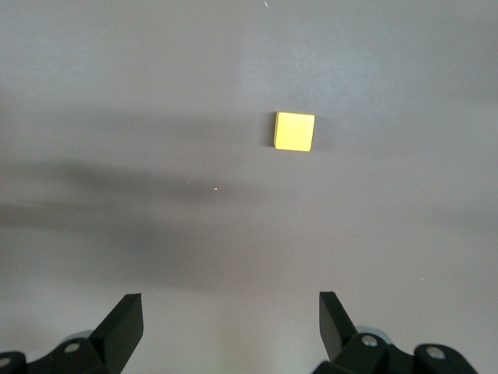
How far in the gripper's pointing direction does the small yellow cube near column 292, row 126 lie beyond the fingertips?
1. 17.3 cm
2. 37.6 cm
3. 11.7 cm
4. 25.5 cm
4
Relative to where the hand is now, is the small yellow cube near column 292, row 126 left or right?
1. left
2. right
2
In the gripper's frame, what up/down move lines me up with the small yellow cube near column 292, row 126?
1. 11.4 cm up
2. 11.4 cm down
1
